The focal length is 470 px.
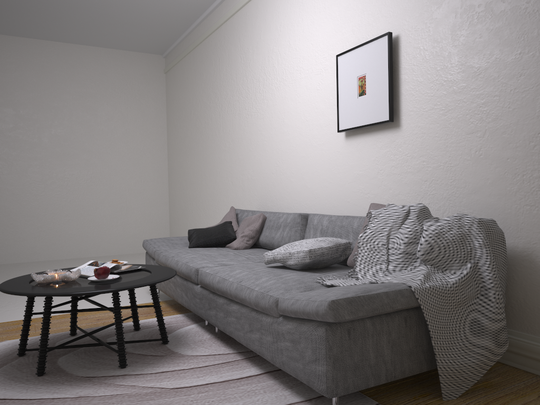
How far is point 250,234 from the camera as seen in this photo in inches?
152

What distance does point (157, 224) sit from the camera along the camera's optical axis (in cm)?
764

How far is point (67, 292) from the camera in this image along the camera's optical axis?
7.43 feet

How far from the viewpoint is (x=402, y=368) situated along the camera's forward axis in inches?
77.6

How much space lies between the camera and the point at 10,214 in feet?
21.7

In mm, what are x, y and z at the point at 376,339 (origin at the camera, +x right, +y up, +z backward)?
(357, -555, -1901)

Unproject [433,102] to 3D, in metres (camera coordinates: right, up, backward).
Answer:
(0.86, 0.60, -2.78)

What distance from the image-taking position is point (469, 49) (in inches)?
100

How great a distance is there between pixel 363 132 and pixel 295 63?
1.16m

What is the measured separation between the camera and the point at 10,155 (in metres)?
6.60

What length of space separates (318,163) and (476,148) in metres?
1.53

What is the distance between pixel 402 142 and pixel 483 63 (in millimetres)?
705

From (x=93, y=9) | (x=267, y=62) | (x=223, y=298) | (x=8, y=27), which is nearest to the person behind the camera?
(x=223, y=298)

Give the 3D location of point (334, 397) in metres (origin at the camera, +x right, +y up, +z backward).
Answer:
(0.18, -0.75, -1.81)

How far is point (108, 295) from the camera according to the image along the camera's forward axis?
434 centimetres

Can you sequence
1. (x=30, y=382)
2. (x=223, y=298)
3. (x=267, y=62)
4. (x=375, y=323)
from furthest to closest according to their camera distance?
(x=267, y=62)
(x=223, y=298)
(x=30, y=382)
(x=375, y=323)

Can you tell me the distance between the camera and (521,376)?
2228mm

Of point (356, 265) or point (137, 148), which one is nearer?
point (356, 265)

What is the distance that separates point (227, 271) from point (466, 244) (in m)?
1.36

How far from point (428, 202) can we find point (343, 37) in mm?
1477

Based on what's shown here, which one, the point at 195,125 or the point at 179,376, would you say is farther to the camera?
the point at 195,125

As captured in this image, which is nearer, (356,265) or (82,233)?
(356,265)

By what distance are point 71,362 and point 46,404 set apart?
20.8 inches
